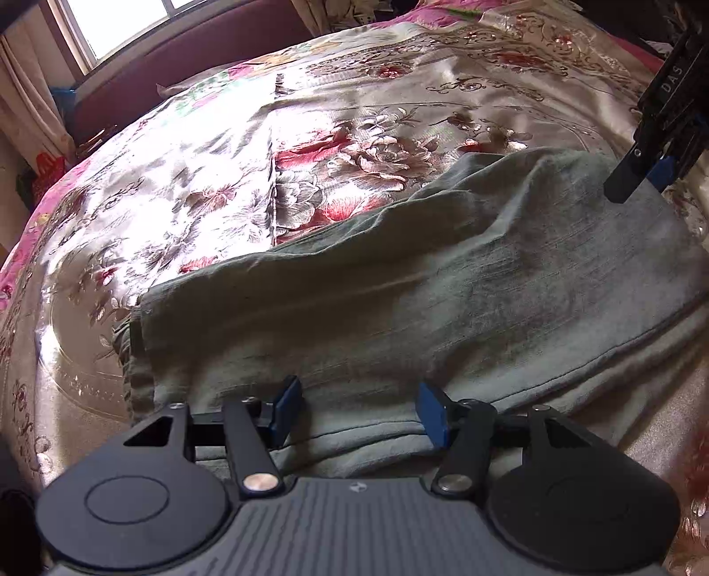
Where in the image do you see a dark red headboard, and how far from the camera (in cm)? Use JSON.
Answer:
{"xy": [186, 48], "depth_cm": 129.9}

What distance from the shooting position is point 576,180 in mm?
187

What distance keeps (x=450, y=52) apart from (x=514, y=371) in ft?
2.058

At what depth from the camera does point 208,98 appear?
0.666 metres

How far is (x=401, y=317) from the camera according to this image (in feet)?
0.577

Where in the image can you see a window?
[115, 22]

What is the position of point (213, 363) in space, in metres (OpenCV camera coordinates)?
(-0.077, 0.031, 0.164)

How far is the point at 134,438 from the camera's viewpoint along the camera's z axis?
6.8cm

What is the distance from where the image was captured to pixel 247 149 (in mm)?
379

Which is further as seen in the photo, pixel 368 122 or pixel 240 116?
pixel 240 116

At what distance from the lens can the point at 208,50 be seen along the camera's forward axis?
1353mm

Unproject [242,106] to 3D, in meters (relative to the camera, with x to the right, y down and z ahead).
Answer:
(-0.213, -0.369, 0.503)

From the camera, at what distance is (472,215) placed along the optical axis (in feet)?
0.640

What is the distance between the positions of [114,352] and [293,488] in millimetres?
245

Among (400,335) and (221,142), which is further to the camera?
(221,142)

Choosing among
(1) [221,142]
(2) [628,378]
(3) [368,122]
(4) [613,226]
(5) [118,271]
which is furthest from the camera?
(1) [221,142]

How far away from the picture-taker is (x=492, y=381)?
0.477 ft

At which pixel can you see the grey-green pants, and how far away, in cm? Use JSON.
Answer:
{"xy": [399, 301], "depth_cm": 18.0}

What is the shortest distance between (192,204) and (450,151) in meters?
0.286

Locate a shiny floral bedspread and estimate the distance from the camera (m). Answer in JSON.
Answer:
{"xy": [212, 190], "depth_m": 0.341}

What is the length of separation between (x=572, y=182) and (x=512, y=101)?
260 millimetres
